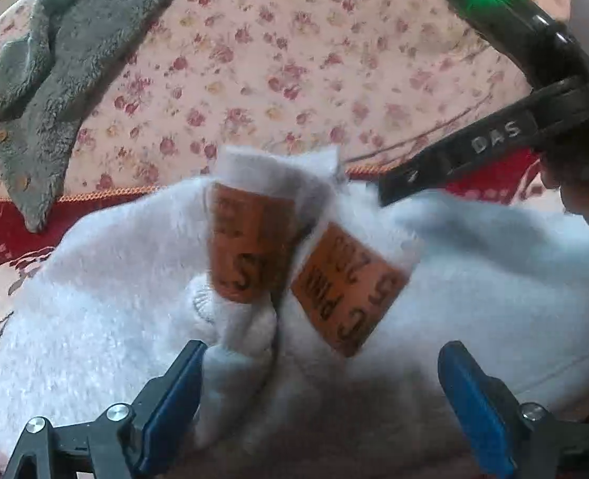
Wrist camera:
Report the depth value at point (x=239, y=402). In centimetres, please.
It's about 10.1 centimetres away.

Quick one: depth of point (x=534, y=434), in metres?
Around 0.049 metres.

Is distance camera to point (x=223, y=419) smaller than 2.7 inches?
no

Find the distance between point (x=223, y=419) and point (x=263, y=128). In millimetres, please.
roughly 431 millimetres

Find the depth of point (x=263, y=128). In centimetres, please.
46.4 centimetres.

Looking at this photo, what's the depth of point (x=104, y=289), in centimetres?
Its depth is about 14.4 centimetres.

